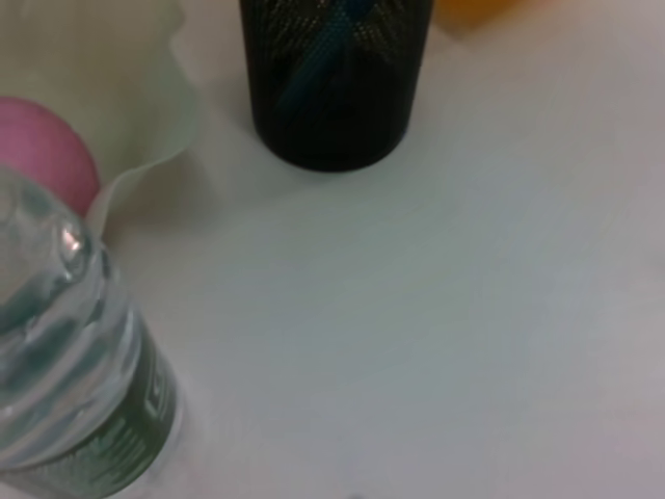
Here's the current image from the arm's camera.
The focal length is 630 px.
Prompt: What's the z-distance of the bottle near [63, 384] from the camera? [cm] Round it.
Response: About 15 cm.

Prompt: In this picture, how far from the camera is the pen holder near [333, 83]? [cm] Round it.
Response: Its depth is about 26 cm.

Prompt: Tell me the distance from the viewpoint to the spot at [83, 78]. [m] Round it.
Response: About 0.32 m.

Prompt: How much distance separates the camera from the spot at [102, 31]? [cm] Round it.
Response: It's 31 cm away.

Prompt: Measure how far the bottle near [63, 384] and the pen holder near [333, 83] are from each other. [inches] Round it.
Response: I'd say 7 in.

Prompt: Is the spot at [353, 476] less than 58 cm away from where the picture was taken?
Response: yes

